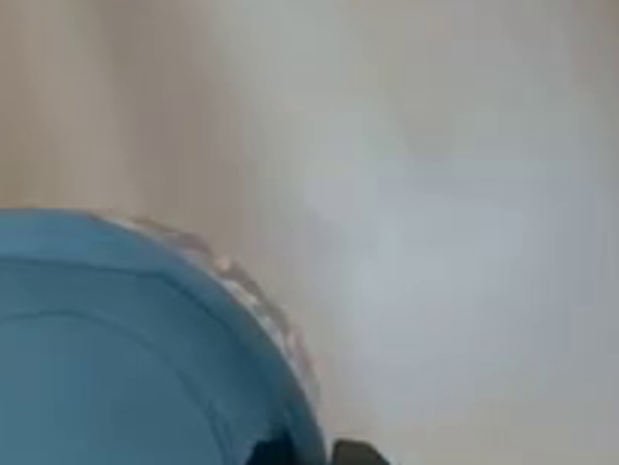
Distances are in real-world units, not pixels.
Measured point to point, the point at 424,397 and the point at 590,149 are 0.074 meters apart.
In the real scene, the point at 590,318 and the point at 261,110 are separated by 0.095 meters, point to point.
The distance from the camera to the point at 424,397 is 0.241 meters.
